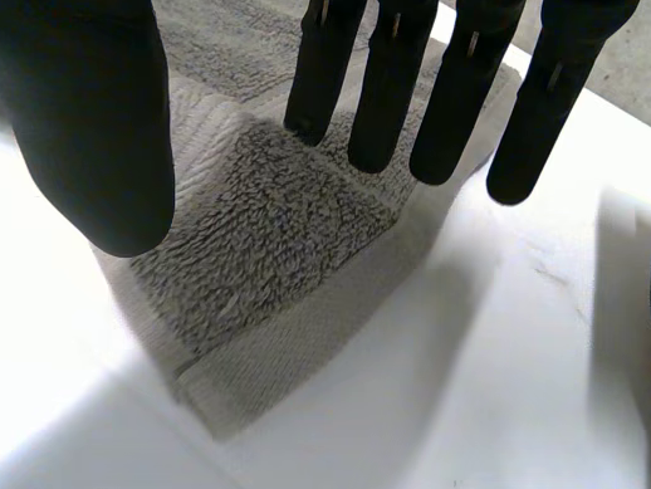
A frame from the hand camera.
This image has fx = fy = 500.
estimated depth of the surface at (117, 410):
11.3 cm.
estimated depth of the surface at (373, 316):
15.9 cm.
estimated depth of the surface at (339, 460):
12.2 cm.
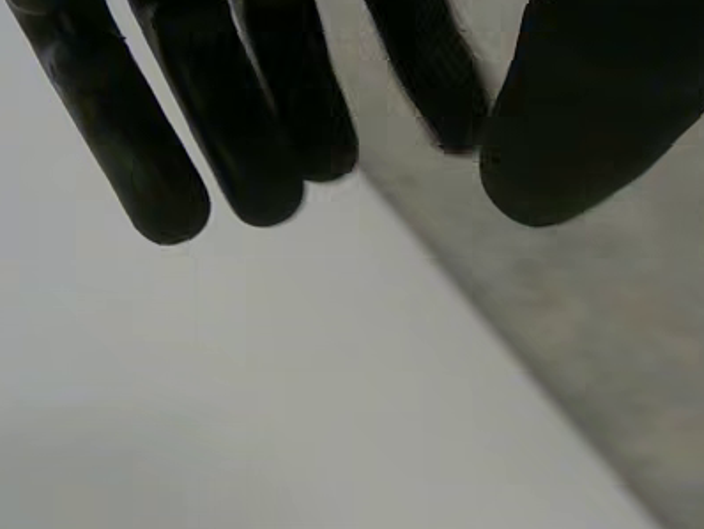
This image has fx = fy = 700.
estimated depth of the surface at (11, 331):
39.9 cm.
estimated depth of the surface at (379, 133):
55.8 cm.
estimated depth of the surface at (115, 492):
38.4 cm.
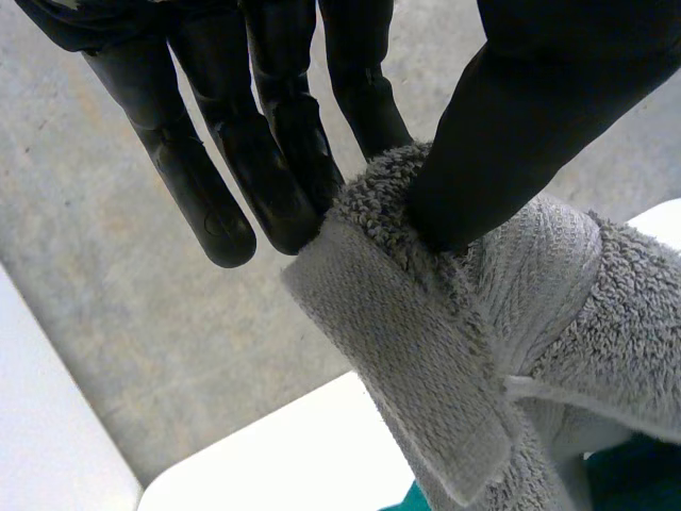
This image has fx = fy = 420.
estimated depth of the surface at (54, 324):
65.5 cm.
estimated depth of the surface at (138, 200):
66.3 cm.
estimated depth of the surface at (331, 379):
78.4 cm.
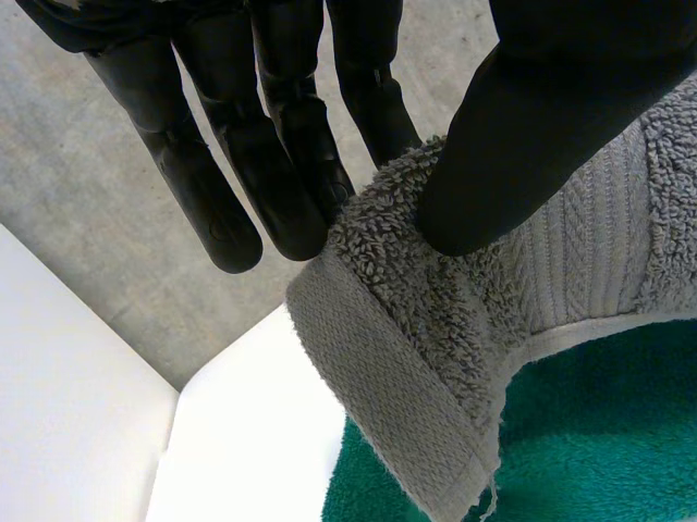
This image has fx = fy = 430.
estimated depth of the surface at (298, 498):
29.0 cm.
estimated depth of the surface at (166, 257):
59.8 cm.
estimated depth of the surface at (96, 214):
56.2 cm.
